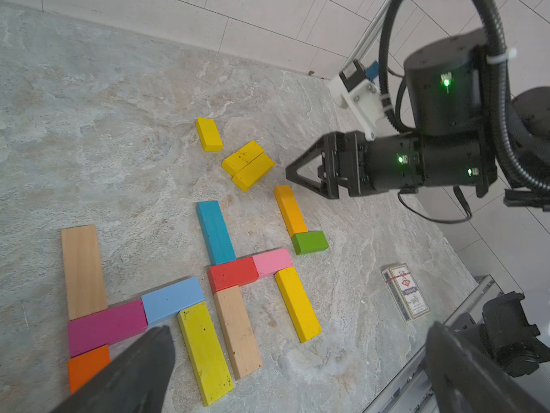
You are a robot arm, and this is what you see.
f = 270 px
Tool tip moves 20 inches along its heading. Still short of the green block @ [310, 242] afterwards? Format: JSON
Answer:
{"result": false}
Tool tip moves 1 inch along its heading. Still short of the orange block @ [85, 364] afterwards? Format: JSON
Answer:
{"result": true}
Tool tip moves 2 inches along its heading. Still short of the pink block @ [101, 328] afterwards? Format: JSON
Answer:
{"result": true}
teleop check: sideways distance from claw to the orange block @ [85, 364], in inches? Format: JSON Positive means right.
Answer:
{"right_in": -7.3}
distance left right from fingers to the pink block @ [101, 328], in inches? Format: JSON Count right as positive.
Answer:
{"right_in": -7.3}
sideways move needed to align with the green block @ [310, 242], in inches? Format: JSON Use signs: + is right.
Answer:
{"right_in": 0.6}
